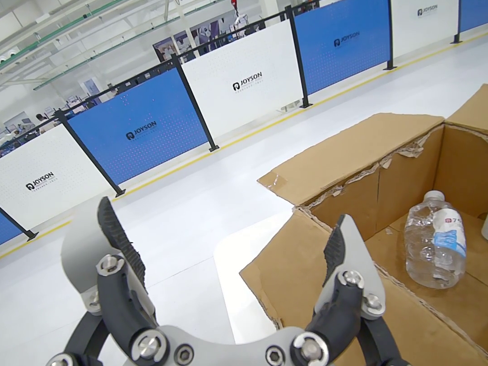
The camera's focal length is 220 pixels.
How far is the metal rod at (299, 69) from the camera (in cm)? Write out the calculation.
Physical span ≈ 116.0 cm
Edge pixels: (289, 5), (306, 106)
Span in pixels = √((306 − 289)² + (106 − 5)²) = 102 px
Depth = focal length × physical span ÷ span in pixels = 220 × 116.0 ÷ 102 = 250.2 cm
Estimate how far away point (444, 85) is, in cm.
210.3
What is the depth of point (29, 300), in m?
1.817
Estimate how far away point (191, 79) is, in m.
2.462
